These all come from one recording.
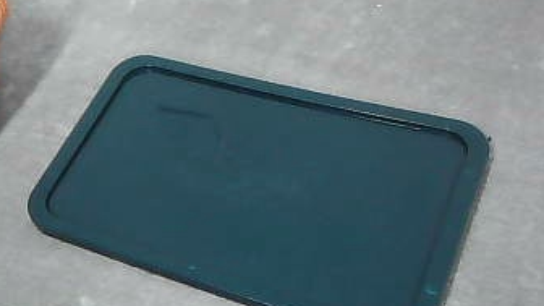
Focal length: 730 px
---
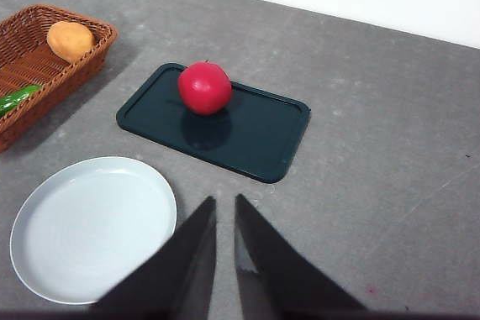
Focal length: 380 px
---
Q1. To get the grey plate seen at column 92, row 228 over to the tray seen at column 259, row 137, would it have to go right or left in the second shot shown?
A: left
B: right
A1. B: right

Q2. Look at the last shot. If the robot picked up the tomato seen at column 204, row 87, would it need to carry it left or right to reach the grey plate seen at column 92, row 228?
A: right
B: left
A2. B: left

